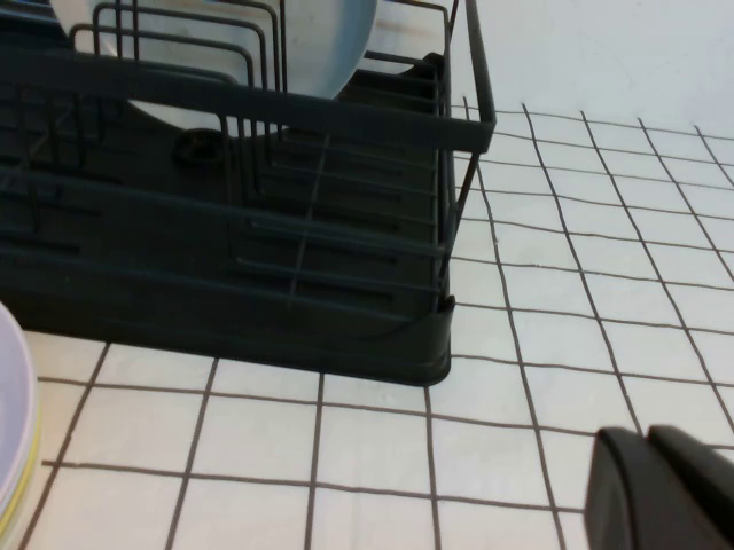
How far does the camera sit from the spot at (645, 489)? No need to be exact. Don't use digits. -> nine centimetres
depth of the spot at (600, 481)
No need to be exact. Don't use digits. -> eleven centimetres
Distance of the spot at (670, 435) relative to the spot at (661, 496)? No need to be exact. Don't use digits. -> two centimetres
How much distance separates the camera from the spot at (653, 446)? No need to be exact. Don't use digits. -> ten centimetres
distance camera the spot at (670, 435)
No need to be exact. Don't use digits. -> eleven centimetres
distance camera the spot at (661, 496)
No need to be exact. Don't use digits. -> nine centimetres
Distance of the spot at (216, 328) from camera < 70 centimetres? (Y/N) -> Y
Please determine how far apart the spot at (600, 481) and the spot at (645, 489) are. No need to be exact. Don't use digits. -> two centimetres
